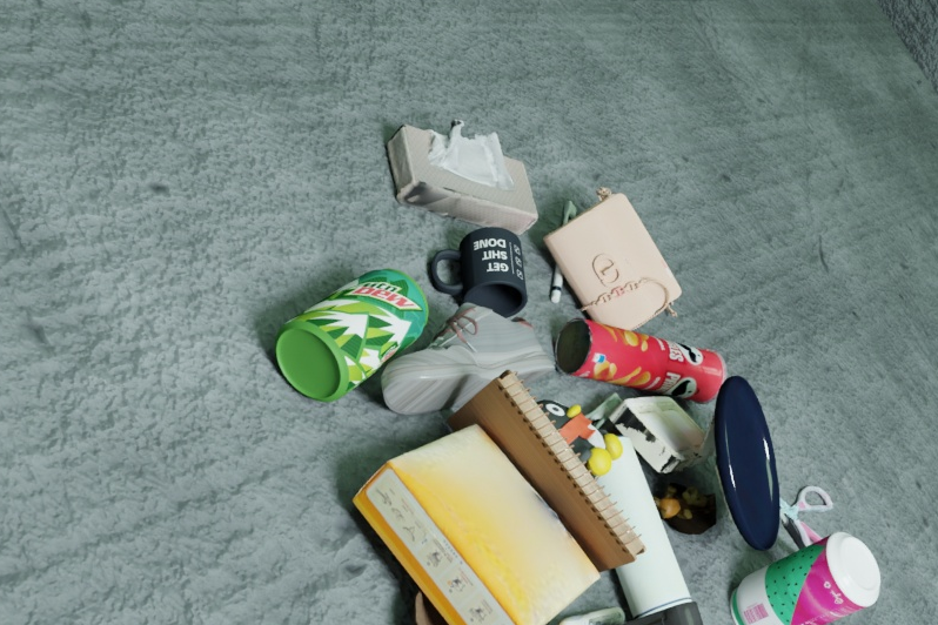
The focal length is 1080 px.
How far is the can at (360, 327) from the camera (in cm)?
102.4
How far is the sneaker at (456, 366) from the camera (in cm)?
110.0
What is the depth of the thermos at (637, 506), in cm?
116.7
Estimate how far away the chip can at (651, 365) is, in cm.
132.3
